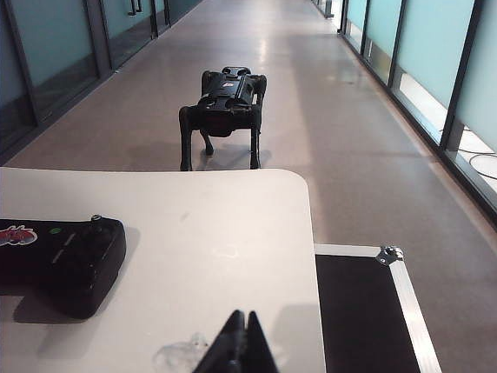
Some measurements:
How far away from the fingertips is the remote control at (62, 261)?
36.0 centimetres

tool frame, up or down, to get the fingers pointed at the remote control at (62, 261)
down

